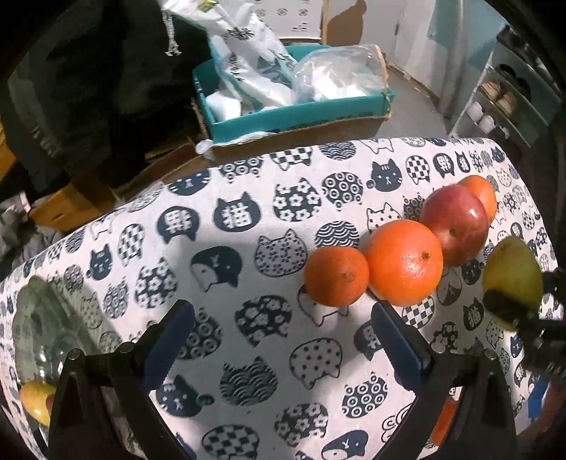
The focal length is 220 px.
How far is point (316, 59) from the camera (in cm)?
28.1
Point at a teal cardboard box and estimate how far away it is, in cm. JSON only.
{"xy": [311, 114], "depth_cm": 29.5}
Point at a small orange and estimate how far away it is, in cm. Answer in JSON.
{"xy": [336, 272], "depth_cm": 12.9}
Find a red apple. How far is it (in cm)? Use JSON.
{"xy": [455, 214], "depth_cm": 13.1}
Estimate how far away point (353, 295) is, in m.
0.130
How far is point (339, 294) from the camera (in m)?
0.128
